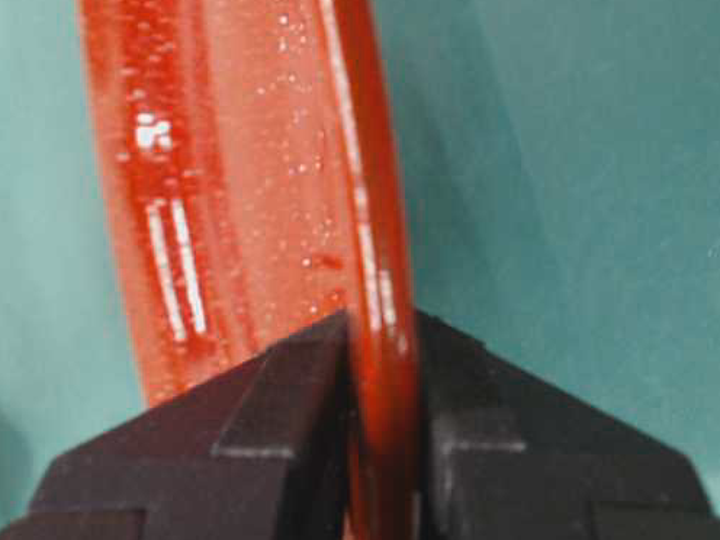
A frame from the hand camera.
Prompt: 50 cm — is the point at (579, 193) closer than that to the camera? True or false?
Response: true

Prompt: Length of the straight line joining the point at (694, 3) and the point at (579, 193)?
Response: approx. 6.1 cm

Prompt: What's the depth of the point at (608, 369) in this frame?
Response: approx. 27.3 cm

